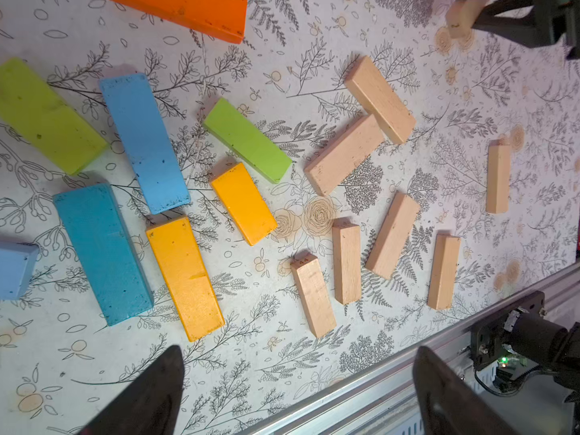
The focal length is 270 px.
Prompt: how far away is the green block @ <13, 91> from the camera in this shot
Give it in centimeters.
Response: 15.3 cm or so.

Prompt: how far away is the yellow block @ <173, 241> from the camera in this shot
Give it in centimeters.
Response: 19.7 cm or so.

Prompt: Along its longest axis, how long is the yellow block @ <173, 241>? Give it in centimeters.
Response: Looks like 8.8 cm.

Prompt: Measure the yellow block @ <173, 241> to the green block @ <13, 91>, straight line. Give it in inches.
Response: Looks like 4.7 in.

